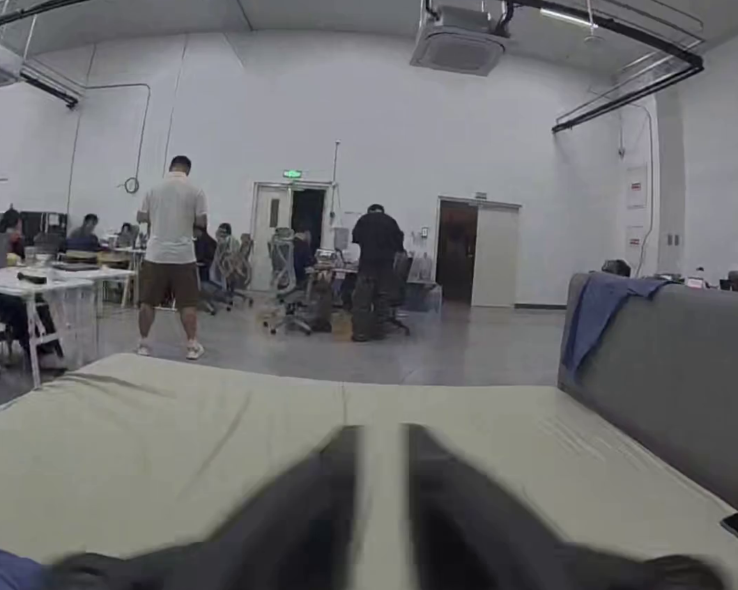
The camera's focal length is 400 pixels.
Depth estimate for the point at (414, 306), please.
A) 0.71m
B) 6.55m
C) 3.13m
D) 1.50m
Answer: B
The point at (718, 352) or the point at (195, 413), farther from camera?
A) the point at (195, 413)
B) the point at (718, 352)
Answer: A
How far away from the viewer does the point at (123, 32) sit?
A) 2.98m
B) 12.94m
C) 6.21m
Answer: C
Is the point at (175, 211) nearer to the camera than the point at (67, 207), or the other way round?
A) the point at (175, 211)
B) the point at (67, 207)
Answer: A
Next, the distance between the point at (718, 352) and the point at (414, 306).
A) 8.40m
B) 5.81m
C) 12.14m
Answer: B
